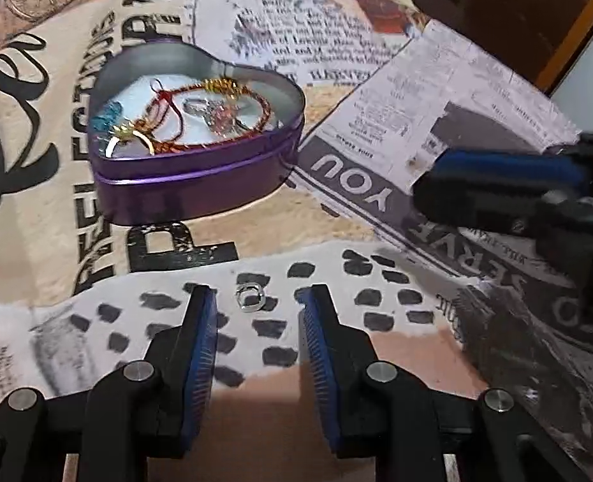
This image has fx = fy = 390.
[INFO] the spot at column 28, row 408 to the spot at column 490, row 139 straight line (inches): 10.6
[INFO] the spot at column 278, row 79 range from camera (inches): 7.0
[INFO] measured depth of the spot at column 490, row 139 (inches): 9.1
